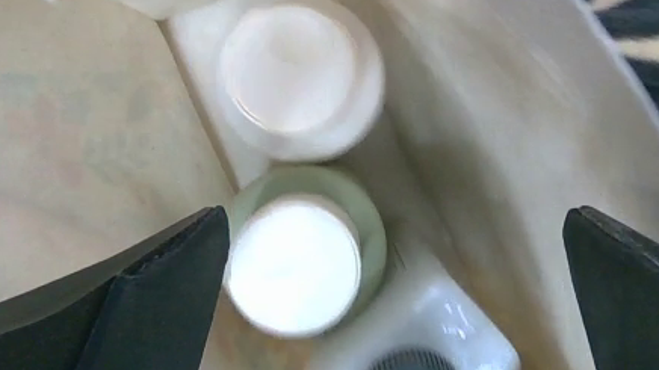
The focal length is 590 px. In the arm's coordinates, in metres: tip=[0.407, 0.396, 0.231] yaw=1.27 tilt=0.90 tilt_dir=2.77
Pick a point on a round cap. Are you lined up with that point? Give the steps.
Round cap: pixel (292, 284)
Going straight down, the gripper lands at: (372, 181)
Error right in the image ≈ -0.032 m
Error up in the image ≈ -0.030 m
Image right, in the arm's axes = (cos(yaw), sin(yaw)) = (cos(1.27), sin(1.27)) = (0.296, 0.955)
Image up, in the arm's axes = (-sin(yaw), cos(yaw)) = (-0.955, 0.296)
Move = error right · image right + error up · image up = -0.032 · (0.296, 0.955) + (-0.030) · (-0.955, 0.296) = (0.019, -0.039) m
Target = tip + move = (0.407, 0.396) + (0.019, -0.039) = (0.426, 0.357) m
Distance to move = √(0.019² + (-0.039)²) = 0.043 m
Lined up (within 0.02 m)? 0.043 ≥ 0.02, so no
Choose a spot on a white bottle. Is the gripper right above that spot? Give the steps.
White bottle: pixel (298, 67)
Going straight down, the gripper lands at: (372, 181)
Error right in the image ≈ -0.030 m
Error up in the image ≈ 0.046 m
Image right, in the arm's axes = (cos(yaw), sin(yaw)) = (cos(1.27), sin(1.27)) = (0.296, 0.955)
Image up, in the arm's axes = (-sin(yaw), cos(yaw)) = (-0.955, 0.296)
Move = error right · image right + error up · image up = -0.030 · (0.296, 0.955) + 0.046 · (-0.955, 0.296) = (-0.053, -0.015) m
Target = tip + move = (0.407, 0.396) + (-0.053, -0.015) = (0.354, 0.381) m
Distance to move = √((-0.053)² + (-0.015)²) = 0.055 m
Lined up (within 0.02 m)? 0.055 ≥ 0.02, so no
